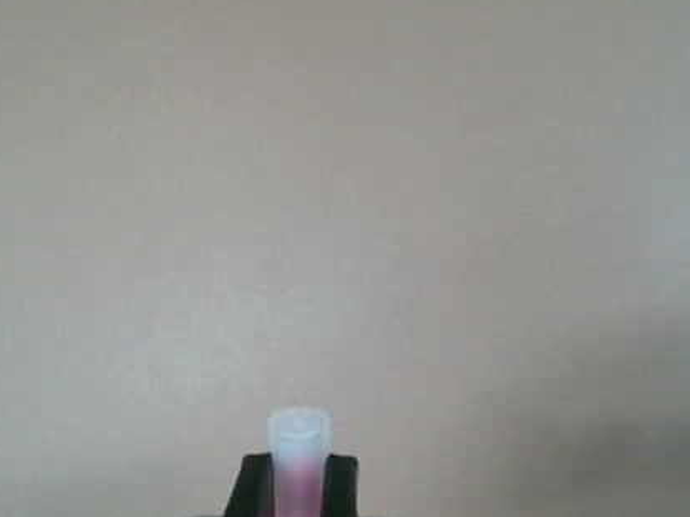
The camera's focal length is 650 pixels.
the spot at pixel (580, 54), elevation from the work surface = 0 cm
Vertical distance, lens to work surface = 36 cm
